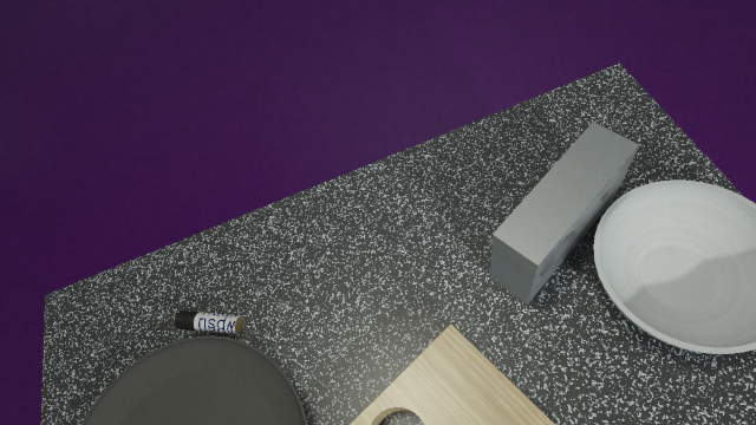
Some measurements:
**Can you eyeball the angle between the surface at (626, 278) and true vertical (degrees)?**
58°

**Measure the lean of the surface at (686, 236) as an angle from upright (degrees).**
60°

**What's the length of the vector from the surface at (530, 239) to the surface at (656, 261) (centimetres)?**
14.7cm

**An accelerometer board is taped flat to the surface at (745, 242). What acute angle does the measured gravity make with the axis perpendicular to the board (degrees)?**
41°

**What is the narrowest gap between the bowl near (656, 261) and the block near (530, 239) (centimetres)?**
0.6cm

